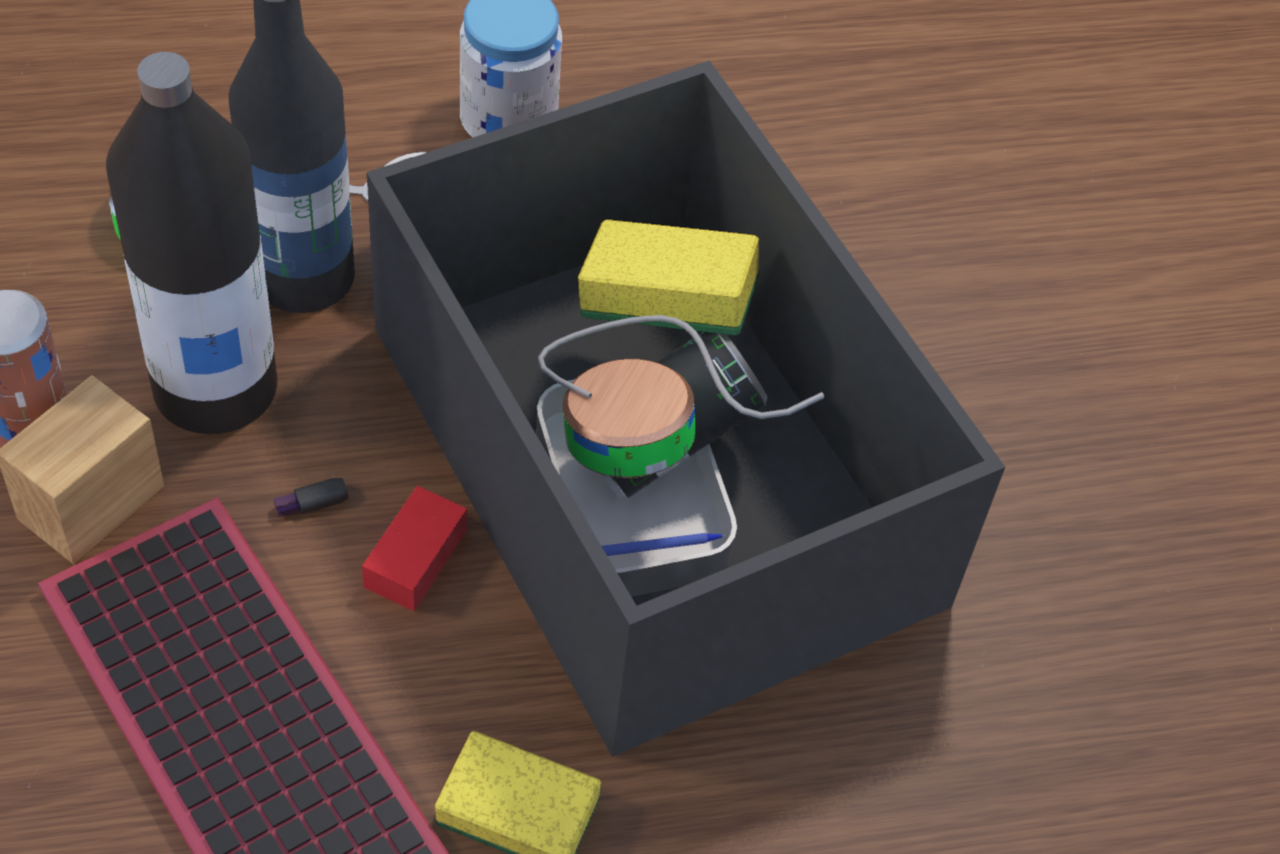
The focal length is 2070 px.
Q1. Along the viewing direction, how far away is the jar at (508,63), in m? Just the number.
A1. 1.54

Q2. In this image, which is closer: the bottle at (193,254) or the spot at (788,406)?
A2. bottle at (193,254)

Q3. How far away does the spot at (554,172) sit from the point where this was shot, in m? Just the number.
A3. 1.45

